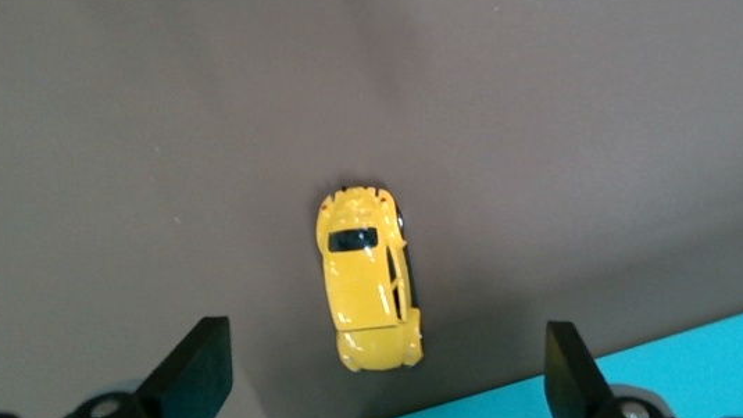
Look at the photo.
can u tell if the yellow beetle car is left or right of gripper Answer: Left.
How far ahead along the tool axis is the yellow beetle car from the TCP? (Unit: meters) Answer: 0.112 m.
